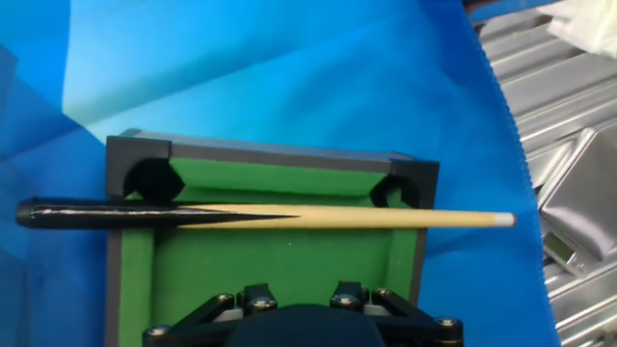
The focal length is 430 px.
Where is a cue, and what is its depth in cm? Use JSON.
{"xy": [43, 213], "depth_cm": 25.6}
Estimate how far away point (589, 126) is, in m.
0.44
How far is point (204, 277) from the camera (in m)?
0.32
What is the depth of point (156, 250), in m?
0.31
